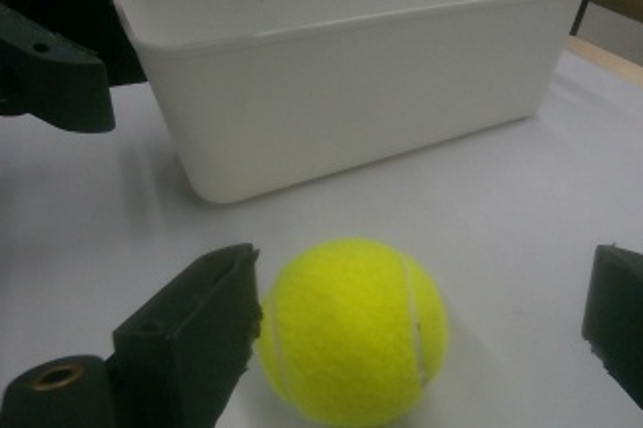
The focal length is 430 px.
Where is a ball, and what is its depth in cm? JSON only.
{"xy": [353, 331], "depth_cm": 12.7}
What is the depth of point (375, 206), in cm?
26.1
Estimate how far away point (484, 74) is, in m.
0.28
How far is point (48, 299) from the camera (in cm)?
20.3
